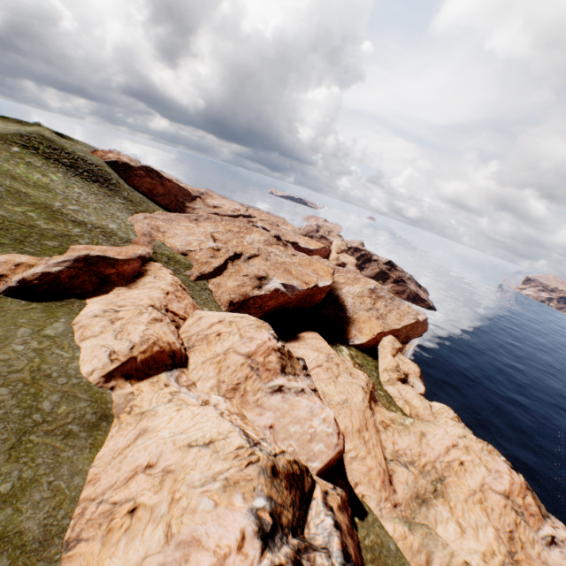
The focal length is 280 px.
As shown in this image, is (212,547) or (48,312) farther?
(48,312)

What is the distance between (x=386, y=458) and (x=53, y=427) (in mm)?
26514

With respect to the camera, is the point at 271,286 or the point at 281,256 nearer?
the point at 271,286

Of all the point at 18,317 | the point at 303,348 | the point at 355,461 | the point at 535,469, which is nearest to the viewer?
the point at 18,317

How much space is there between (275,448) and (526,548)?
24.6m

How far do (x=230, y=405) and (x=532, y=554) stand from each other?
26.5 meters

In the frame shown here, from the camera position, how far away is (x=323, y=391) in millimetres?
29578

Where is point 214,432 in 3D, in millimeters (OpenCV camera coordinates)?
(-3347, 7277, 13820)

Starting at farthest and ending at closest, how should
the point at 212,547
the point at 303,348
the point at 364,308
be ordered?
the point at 364,308 > the point at 303,348 > the point at 212,547

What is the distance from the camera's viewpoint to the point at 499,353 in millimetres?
78250

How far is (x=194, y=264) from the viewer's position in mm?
43656

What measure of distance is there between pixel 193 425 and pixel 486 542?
82.4ft

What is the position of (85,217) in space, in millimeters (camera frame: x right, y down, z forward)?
(-26410, -8803, 37812)

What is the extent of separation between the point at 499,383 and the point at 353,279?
38.9 metres

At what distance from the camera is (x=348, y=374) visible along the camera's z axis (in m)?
34.6

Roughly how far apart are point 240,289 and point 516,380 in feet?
226

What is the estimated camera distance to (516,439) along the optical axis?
46625 mm

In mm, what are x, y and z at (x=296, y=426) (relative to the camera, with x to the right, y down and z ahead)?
(1034, 10839, 21344)

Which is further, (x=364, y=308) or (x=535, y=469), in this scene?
(x=364, y=308)

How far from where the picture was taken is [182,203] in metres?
75.4

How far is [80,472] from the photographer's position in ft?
44.4

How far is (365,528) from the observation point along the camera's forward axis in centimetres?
1994

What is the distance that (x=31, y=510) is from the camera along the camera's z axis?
1145 cm
